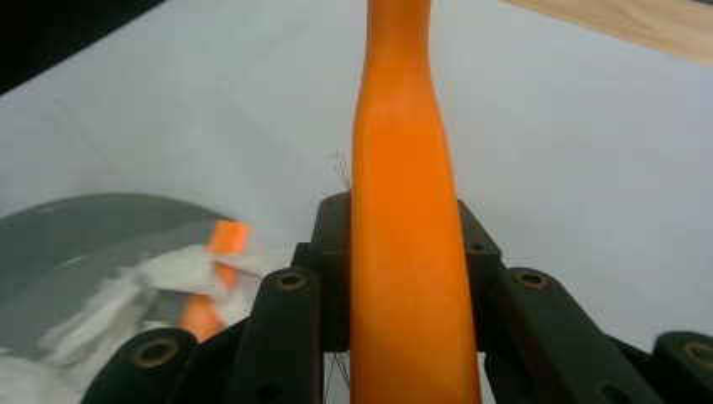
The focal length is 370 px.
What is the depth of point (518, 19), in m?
0.268
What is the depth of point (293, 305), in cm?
6.5
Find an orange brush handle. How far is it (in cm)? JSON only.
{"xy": [414, 364], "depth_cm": 6.5}
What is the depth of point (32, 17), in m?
0.329
